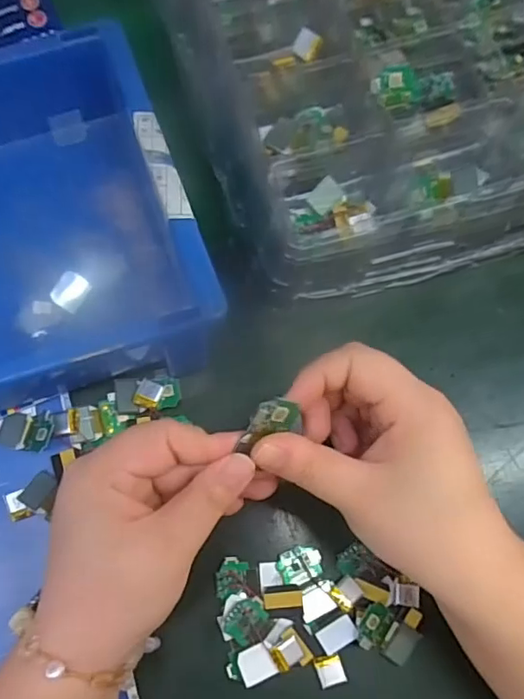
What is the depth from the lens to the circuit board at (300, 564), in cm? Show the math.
Edges: (276, 566), (323, 566)
Real size parallel to the image plane ≈ 2.7 cm
Size in the image = 323 - 276 = 47 px
Focal length ≈ 540 px
Distance from the camera = focal length * real size / size in the image = 540 * 2.7 / 47 = 31.0 cm
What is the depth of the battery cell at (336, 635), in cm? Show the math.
Edges: (320, 646), (354, 624)
Real size parallel to the image plane ≈ 2.3 cm
Size in the image = sqrt((354 - 320)^2 + (646 - 624)^2) = 40 px
Distance from the camera = focal length * real size / size in the image = 540 * 2.3 / 40 = 31.1 cm
